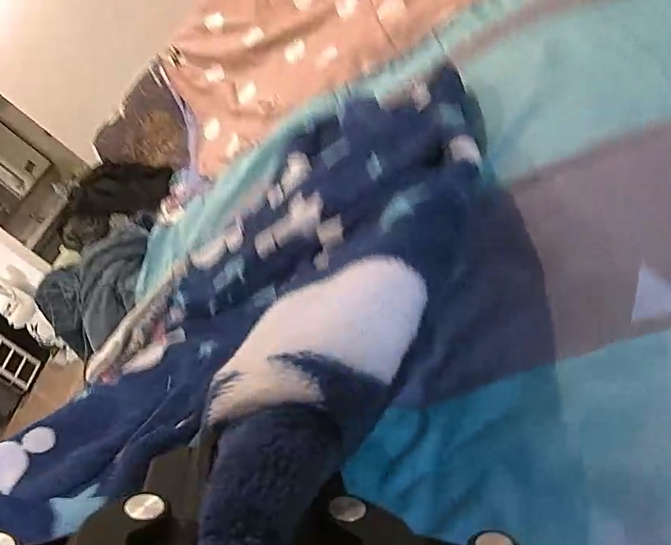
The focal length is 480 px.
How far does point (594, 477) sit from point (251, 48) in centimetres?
136.7

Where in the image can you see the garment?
(320, 202)

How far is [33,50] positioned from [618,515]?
226.9 centimetres

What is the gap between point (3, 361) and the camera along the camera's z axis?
358.2 cm

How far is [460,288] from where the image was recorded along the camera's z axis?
0.29 metres

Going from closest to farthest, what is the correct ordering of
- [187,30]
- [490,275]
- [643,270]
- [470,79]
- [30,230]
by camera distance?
[643,270] → [490,275] → [470,79] → [187,30] → [30,230]

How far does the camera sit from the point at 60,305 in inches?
53.73

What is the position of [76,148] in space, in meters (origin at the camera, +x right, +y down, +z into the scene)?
(-1.200, -0.611, 2.003)

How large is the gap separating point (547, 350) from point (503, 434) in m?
0.05

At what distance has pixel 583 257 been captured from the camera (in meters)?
0.26

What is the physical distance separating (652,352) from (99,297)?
48.24 inches

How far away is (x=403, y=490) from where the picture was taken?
237 mm

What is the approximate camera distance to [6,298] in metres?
2.96

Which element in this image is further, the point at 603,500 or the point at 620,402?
the point at 620,402

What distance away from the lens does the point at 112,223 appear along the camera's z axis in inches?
58.25

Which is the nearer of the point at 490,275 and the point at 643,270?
the point at 643,270

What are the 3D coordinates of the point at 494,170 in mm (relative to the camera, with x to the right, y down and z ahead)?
(128, -80, 364)

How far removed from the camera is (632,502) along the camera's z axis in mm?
165
